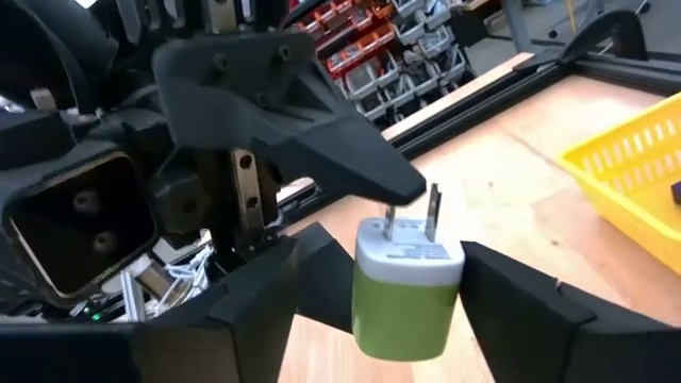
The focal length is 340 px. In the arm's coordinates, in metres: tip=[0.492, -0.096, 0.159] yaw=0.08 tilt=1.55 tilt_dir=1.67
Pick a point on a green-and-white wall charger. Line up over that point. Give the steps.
Green-and-white wall charger: pixel (407, 289)
Going straight down, the gripper lands at: (375, 251)
Offset right in the image ~ 0.005 m
Offset up in the image ~ -0.019 m
Image right, in the arm's axes = (cos(yaw), sin(yaw)) = (cos(0.08), sin(0.08)) = (0.997, 0.080)
Image up, in the arm's axes = (-sin(yaw), cos(yaw)) = (-0.080, 0.997)
Move = offset right * image right + offset up * image up = 0.005 * (0.997, 0.080) + (-0.019) * (-0.080, 0.997) = (0.007, -0.019) m
Target = tip + move = (0.492, -0.096) + (0.007, -0.019) = (0.499, -0.115) m
Distance to move = sqrt(0.007**2 + (-0.019)**2) = 0.02025 m
Lined up to begin with (within 0.02 m)? 0.02025 >= 0.02, so no
